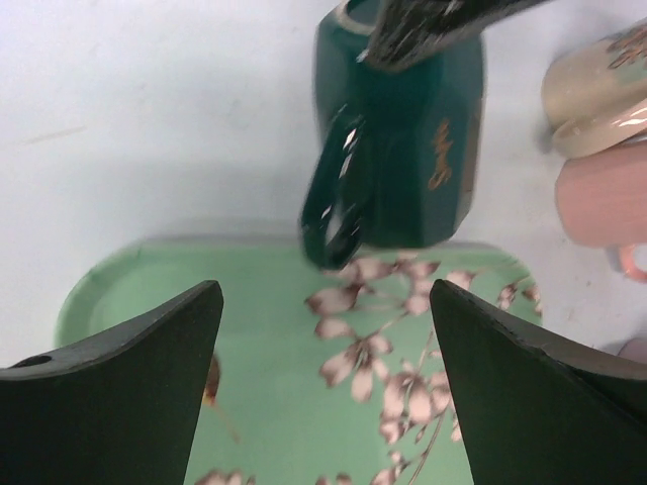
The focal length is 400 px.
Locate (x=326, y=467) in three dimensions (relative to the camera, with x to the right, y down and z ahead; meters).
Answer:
(-0.001, 0.134, 0.237)

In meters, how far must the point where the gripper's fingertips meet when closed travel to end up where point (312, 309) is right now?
0.10

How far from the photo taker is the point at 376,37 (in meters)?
0.14

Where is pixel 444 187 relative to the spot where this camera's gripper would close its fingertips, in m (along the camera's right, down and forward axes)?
(0.050, -0.041, 0.015)

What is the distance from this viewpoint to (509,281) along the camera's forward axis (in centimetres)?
30.0

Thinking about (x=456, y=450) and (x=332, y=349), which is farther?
(x=456, y=450)

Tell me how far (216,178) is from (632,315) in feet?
1.26

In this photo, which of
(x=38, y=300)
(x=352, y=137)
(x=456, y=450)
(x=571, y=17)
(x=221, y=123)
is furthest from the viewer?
(x=571, y=17)

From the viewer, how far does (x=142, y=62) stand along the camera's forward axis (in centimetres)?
22.2

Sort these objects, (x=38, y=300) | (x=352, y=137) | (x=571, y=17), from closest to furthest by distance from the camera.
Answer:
1. (x=352, y=137)
2. (x=38, y=300)
3. (x=571, y=17)

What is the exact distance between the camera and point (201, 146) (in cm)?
23.1

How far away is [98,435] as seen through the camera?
7.2 centimetres

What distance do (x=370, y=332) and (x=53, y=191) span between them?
0.645 feet

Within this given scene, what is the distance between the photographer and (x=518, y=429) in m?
0.08

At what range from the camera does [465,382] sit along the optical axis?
0.381ft

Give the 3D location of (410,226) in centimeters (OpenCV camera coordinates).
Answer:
(3.4, -0.7, 16.3)

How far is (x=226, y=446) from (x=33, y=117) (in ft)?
0.66

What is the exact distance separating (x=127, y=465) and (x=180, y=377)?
2.8 cm

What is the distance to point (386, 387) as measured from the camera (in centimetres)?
25.6

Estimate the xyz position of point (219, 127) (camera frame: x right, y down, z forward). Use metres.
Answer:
(-0.065, -0.070, 0.235)

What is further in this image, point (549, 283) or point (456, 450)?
point (549, 283)

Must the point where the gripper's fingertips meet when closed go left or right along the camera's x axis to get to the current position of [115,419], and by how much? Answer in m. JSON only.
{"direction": "left", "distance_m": 0.041}

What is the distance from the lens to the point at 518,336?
3.56 inches

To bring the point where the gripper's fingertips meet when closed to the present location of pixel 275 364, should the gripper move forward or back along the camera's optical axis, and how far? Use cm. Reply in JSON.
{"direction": "forward", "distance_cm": 8.2}

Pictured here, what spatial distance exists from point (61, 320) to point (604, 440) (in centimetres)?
20.7

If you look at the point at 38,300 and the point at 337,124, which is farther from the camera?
the point at 38,300

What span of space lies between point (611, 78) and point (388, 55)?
0.814ft
